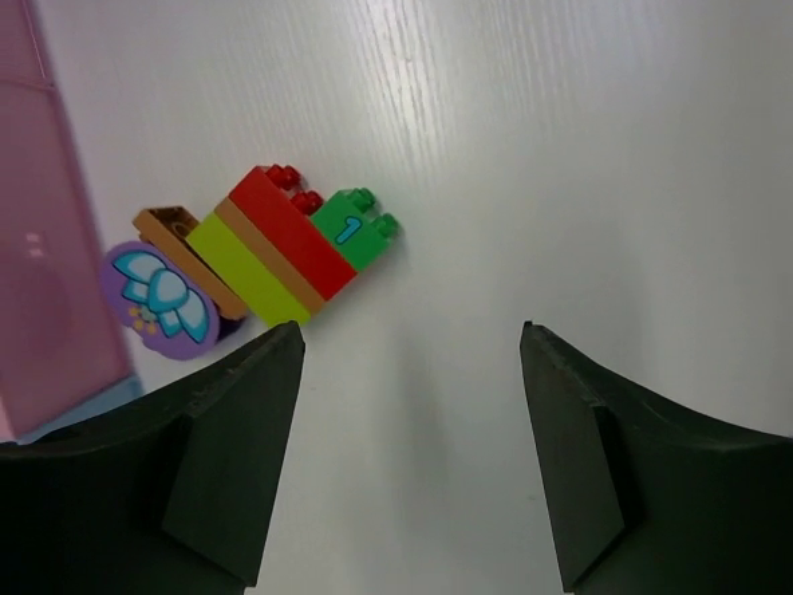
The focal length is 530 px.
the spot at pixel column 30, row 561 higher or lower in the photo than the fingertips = lower
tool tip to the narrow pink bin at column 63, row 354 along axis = 4.2 cm
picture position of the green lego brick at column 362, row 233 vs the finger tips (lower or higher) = higher
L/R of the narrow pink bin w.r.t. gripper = left
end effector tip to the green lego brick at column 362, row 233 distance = 8.8 cm
